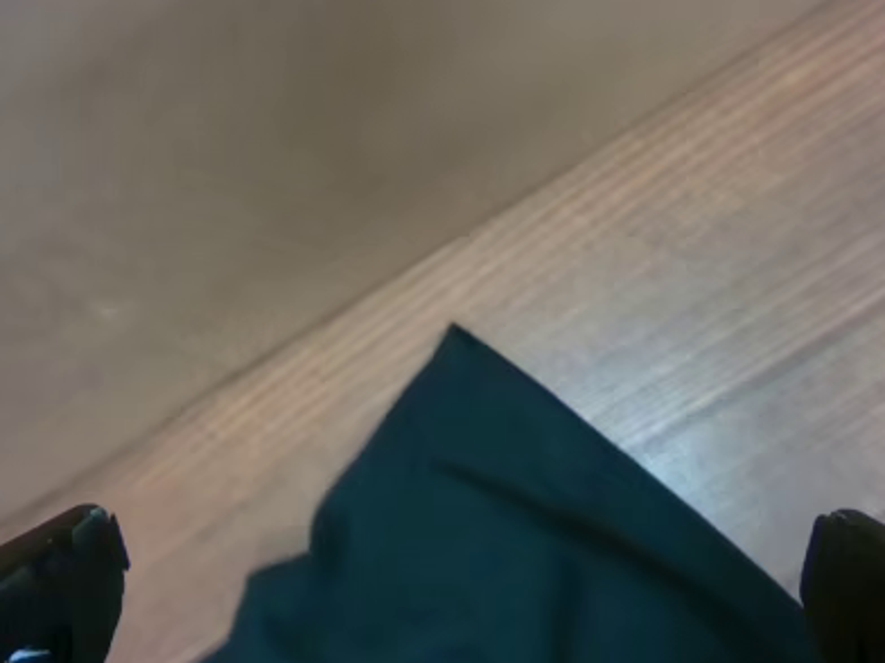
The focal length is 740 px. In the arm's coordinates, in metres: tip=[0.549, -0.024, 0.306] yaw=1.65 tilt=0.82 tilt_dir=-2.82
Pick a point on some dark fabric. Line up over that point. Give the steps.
Dark fabric: at (511, 564)
Going straight down, the gripper lands at: (614, 555)
Gap right in the picture ≈ -0.054 m
Gap up in the picture ≈ -0.005 m
Picture right, in the arm's axes = (cos(yaw), sin(yaw)) = (cos(1.65), sin(1.65)) = (-0.079, 0.997)
Picture up, in the arm's axes = (-sin(yaw), cos(yaw)) = (-0.997, -0.079)
Move = gap right × picture right + gap up × picture up = -0.054 × (-0.079, 0.997) + (-0.005) × (-0.997, -0.079) = (0.009, -0.053) m
New position = tip + move = (0.549, -0.024) + (0.009, -0.053) = (0.558, -0.077) m
Length of the move = √(0.009² + (-0.053)²) = 0.054 m
Already lined up (within 0.02 m)? 0.054 ≥ 0.02, so no
